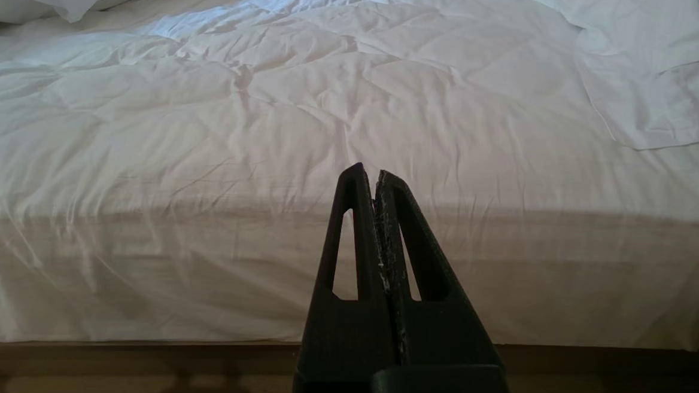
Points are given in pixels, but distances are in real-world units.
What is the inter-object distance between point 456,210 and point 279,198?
178 mm

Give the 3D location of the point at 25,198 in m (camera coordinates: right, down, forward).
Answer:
(-0.355, 0.002, 0.418)

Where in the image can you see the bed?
(345, 264)

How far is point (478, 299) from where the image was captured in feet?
1.437

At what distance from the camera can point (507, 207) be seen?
38.3 centimetres

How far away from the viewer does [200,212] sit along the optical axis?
1.334 feet

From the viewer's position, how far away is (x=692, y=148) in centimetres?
40.1

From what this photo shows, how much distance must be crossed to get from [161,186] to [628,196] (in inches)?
18.79

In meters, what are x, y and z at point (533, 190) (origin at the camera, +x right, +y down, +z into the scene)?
(0.182, -0.006, 0.385)

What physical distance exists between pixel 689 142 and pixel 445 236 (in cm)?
27.1

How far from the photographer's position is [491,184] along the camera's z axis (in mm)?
388

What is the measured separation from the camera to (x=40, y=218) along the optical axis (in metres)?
0.416

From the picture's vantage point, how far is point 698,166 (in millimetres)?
392

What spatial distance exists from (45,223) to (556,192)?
53.9 centimetres

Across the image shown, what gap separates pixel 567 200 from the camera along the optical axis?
1.252ft
